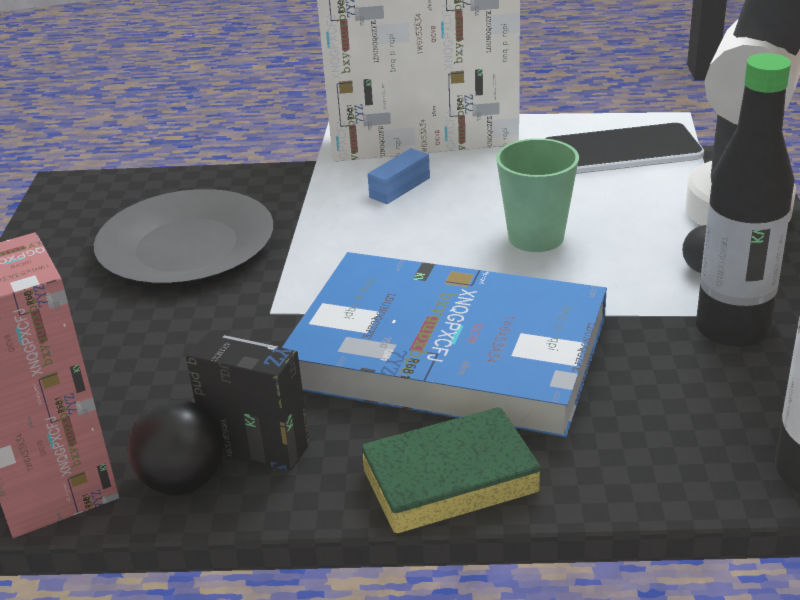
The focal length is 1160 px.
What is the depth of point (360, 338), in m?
0.913
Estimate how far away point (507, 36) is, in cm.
116.8
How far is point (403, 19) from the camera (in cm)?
114.8
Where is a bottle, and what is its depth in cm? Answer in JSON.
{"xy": [748, 214], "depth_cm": 86.1}
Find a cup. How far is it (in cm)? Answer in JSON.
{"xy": [537, 195], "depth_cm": 101.8}
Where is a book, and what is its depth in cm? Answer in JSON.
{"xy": [451, 340], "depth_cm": 90.4}
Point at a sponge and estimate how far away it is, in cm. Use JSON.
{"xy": [450, 469], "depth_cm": 79.3}
